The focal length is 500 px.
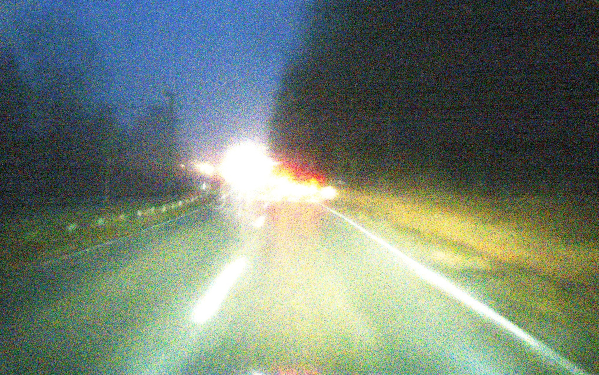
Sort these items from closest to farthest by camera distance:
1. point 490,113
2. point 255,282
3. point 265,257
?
point 255,282 → point 265,257 → point 490,113

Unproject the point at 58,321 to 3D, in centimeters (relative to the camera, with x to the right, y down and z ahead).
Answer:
(-271, 144, 555)

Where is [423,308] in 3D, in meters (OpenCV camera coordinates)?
(1.52, 1.51, 6.46)

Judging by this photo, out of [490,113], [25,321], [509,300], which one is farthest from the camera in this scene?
[490,113]

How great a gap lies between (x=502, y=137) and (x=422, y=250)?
10.1m

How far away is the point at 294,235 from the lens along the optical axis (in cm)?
1402

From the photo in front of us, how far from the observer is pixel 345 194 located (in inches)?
1462

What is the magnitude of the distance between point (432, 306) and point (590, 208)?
7.38 m

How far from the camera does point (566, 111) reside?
1362 cm

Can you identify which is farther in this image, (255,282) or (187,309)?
(255,282)

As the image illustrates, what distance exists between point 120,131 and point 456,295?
13271mm

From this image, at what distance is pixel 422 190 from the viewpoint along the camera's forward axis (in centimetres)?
2688

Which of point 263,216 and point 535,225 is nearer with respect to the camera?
point 535,225

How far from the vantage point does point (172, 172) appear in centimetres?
4076

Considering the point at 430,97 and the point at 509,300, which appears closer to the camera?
the point at 509,300

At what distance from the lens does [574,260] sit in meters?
8.26

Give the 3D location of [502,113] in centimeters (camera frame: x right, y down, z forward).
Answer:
(701, -239, 1780)

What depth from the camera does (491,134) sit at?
20310mm

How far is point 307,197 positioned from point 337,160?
27035 millimetres

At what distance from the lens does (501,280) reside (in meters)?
7.24

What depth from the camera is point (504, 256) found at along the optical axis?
32.4 feet

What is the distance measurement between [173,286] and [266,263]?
2.34 meters

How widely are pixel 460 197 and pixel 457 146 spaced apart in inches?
148
